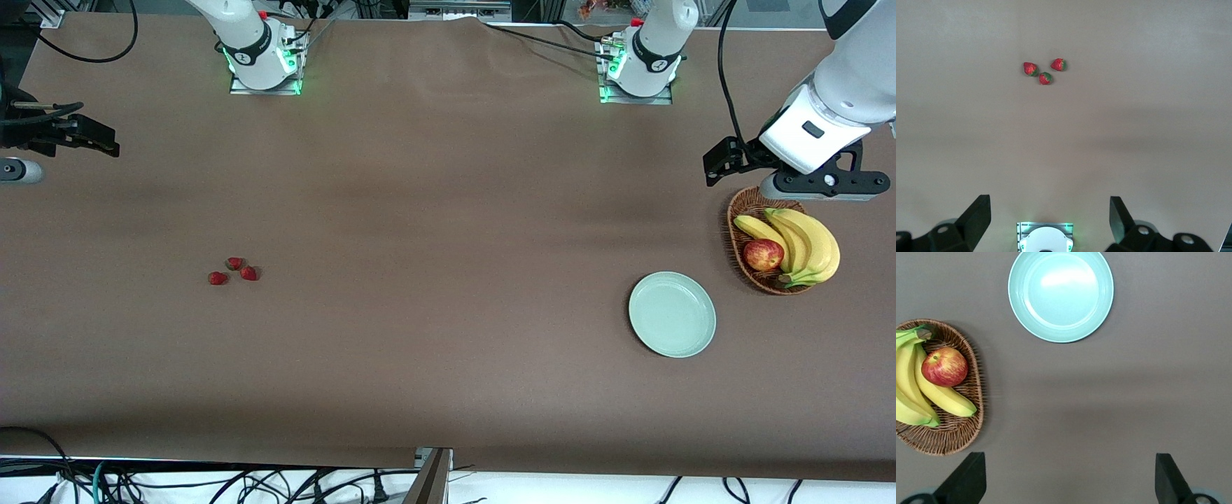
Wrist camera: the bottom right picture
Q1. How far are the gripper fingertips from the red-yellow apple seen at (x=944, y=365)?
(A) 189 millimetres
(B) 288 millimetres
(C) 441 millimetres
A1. C

